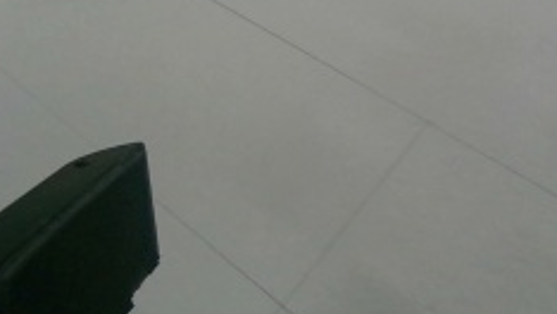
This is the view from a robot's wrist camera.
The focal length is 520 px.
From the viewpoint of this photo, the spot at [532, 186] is 184mm away.
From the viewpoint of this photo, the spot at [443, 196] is 191mm away.
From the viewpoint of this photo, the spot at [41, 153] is 249mm away.
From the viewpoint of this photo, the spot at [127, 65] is 262mm away.
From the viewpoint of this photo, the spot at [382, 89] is 220mm away.
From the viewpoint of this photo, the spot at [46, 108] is 261mm away.
